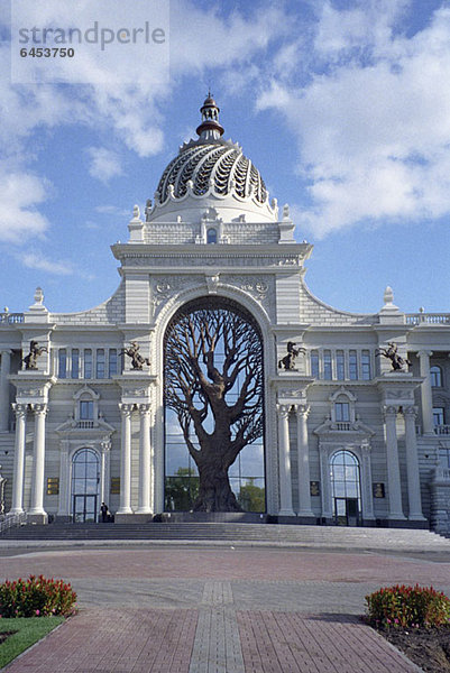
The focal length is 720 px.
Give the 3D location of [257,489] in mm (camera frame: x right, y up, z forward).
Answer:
(2369, -11153, 52688)

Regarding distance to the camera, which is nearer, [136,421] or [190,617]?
[190,617]

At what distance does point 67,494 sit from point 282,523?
14950 mm

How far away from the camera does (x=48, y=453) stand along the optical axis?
5122cm

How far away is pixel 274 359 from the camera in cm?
5256

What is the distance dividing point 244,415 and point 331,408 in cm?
649

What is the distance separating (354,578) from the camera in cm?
2169

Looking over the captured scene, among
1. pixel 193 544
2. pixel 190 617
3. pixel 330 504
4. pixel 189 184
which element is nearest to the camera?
pixel 190 617

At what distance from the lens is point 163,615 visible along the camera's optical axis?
14.8 meters

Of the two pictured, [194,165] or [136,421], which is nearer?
[136,421]

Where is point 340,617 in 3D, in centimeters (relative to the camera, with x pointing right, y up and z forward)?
(234, -570, 1468)

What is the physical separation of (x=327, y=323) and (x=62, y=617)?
4180cm

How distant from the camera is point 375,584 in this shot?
1986 cm

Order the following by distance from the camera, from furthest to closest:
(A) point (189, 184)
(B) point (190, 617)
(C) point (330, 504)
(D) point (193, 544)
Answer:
1. (A) point (189, 184)
2. (C) point (330, 504)
3. (D) point (193, 544)
4. (B) point (190, 617)

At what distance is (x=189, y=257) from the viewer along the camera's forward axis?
54.4 m

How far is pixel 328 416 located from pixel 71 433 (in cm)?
1840

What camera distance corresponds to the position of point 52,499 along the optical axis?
165 feet

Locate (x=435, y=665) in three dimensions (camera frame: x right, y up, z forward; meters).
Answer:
(3.28, -5.12, 11.24)

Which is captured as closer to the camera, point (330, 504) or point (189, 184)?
point (330, 504)

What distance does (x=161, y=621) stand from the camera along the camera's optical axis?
14047 millimetres

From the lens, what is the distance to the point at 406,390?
51.5 metres

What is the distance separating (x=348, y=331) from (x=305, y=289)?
4.55 meters

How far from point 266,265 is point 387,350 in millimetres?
10958
